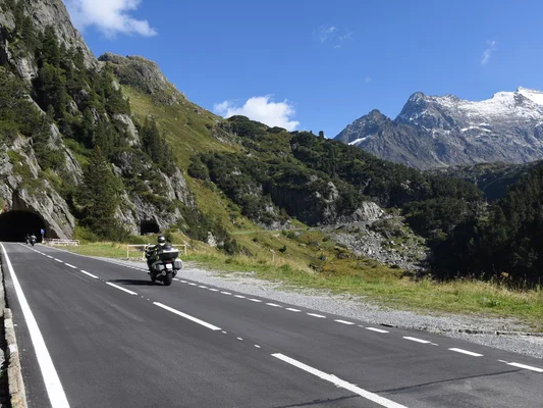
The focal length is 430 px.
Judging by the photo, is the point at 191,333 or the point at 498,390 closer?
the point at 498,390

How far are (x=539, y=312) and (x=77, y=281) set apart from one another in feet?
52.1

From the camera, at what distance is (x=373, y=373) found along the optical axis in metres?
5.78

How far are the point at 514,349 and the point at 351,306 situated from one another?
511 cm

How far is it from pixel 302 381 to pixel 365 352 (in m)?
1.89

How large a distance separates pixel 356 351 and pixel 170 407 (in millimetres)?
3363

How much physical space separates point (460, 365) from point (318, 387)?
2.35m

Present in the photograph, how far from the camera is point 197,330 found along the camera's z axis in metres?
8.55

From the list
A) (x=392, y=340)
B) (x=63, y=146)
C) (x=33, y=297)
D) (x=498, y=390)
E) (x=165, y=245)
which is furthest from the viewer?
(x=63, y=146)

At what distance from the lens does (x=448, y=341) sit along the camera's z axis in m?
7.81

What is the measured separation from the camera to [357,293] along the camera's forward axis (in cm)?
1476

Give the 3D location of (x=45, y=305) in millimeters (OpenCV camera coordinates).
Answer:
(-6059, 2720, 11687)

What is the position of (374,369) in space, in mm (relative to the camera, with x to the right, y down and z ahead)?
(1440, 2315, 5966)

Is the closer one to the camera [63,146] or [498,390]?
[498,390]

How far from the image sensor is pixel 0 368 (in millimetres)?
6206

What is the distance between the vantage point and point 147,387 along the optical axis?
5.40m

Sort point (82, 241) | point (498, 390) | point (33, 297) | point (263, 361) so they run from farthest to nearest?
point (82, 241), point (33, 297), point (263, 361), point (498, 390)

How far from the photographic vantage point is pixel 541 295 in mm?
12764

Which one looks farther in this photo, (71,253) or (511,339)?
(71,253)

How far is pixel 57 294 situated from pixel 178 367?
9346 mm

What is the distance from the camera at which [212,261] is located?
28775 millimetres

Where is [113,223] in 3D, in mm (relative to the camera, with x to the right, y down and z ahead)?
(-25457, 3215, 70041)

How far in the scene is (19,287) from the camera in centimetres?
1531
